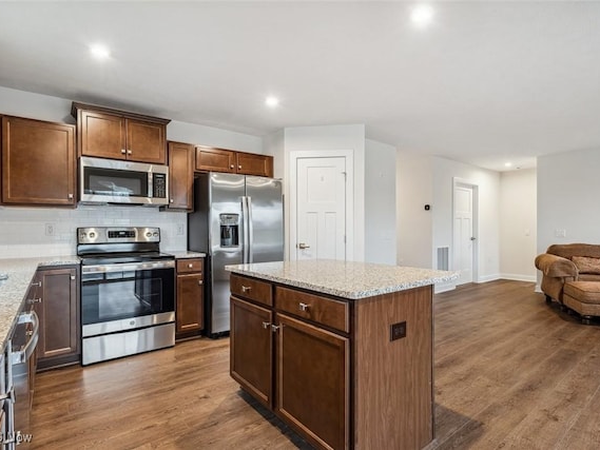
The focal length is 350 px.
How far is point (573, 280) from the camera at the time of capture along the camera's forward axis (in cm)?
455

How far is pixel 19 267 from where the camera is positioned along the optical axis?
263 centimetres

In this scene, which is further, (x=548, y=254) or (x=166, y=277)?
(x=548, y=254)

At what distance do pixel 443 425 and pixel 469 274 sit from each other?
5.77 meters

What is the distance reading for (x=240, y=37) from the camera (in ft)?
7.68

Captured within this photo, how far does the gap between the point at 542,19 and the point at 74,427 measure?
146 inches

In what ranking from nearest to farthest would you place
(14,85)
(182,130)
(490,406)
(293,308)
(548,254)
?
(293,308) → (490,406) → (14,85) → (182,130) → (548,254)

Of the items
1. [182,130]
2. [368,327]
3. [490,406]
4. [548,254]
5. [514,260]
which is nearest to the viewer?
[368,327]

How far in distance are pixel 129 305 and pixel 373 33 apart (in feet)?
9.91

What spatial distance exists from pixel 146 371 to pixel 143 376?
0.11 m

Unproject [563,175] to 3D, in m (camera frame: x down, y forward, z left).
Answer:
(-0.83, 5.78, -4.43)

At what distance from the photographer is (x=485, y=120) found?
406cm

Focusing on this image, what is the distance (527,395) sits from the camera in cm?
244

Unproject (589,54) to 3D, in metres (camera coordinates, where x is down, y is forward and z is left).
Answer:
(-1.22, 2.46, -2.08)

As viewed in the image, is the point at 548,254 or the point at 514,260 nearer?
the point at 548,254

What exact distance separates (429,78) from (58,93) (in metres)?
3.35

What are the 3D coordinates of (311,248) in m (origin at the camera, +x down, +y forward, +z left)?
(0.29, 4.35, -0.15)

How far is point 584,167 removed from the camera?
5554 millimetres

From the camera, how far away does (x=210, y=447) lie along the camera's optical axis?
76.2 inches

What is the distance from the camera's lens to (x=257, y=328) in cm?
223

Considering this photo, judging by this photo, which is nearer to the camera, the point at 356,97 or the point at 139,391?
the point at 139,391

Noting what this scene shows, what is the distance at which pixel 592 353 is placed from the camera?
10.6 ft

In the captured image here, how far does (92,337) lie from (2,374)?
228 centimetres
